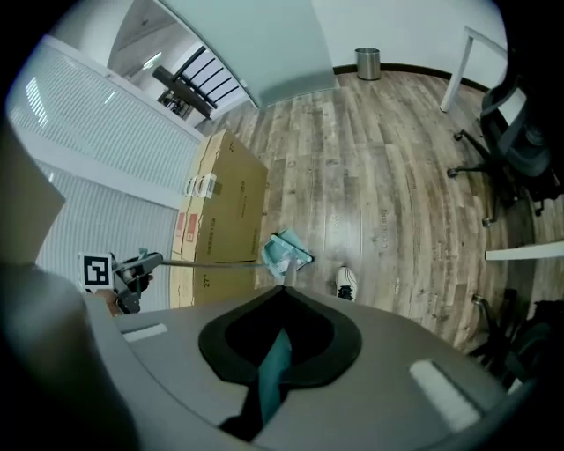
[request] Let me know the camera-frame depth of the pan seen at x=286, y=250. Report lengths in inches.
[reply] I'd say 30.8 inches.
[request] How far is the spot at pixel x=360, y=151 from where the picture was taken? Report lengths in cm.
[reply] Roughly 71.7 centimeters from the viewpoint.
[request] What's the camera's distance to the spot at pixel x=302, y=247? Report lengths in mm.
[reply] About 756 millimeters.
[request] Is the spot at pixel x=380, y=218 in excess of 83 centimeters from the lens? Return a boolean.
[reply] False
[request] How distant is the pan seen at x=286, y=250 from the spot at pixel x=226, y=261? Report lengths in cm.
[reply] approx 34.2 centimeters
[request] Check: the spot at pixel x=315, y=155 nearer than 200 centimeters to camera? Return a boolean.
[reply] True
